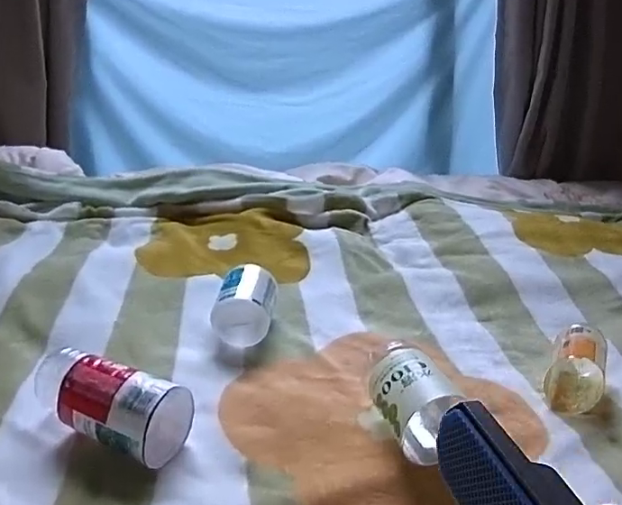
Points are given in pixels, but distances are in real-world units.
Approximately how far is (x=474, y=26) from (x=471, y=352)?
43.70 inches

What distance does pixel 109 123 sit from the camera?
1.309m

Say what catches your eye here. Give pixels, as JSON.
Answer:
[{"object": "red-labelled clear cup", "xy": [124, 404]}, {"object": "blue-labelled clear cup", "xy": [246, 303]}]

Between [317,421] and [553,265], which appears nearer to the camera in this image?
[317,421]

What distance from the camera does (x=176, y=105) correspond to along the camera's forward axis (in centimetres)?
131.8

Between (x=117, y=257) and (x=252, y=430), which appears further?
(x=117, y=257)

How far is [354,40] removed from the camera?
1.343 meters

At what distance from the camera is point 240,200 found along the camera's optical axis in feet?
2.939

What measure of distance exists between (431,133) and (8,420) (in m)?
1.289

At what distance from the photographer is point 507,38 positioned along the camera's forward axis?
4.156 feet

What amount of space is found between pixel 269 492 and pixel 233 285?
0.256 m

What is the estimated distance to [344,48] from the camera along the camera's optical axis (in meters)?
1.346

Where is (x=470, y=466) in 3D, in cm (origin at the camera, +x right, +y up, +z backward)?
(3.4, -4.3, -10.5)

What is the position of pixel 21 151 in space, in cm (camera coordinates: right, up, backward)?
(-54.0, 19.3, -93.5)

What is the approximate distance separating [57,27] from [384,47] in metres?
0.805

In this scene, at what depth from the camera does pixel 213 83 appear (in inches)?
51.72

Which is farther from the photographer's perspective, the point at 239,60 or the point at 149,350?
the point at 239,60

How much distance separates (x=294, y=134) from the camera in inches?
54.58
